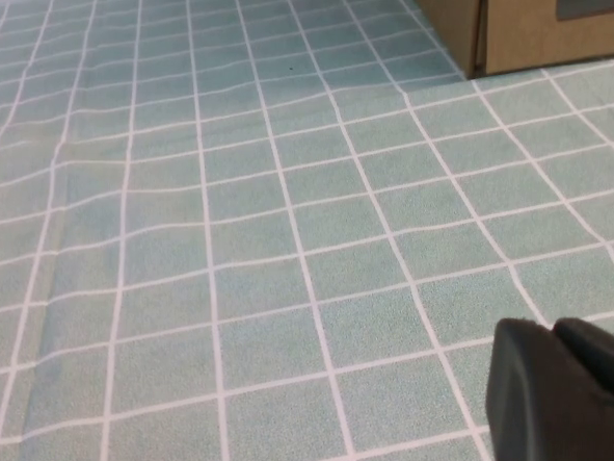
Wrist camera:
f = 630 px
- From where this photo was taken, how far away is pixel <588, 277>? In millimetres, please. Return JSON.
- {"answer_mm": 283}
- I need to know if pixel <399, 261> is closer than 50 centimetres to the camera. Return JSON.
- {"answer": true}
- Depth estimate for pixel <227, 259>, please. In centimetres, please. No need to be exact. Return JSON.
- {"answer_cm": 31}
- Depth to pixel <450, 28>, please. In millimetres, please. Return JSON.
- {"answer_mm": 429}
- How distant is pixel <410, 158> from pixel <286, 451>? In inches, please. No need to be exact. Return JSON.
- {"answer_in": 7}
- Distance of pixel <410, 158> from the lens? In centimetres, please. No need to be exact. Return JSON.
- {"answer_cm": 36}
